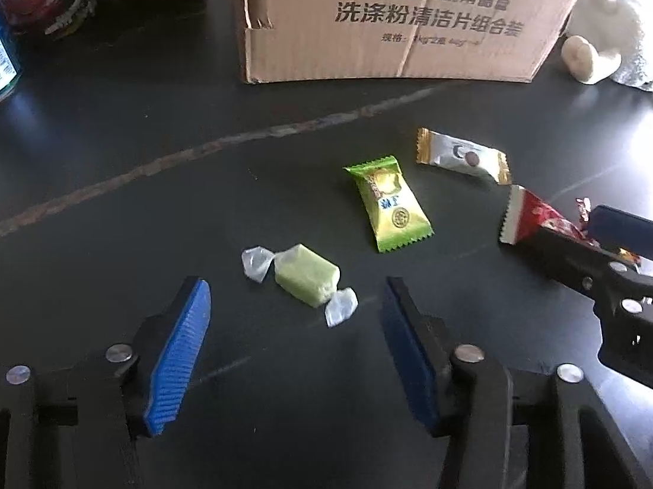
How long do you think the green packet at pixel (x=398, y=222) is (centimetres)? 4.5 centimetres
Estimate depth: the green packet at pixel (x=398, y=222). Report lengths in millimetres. 165 millimetres
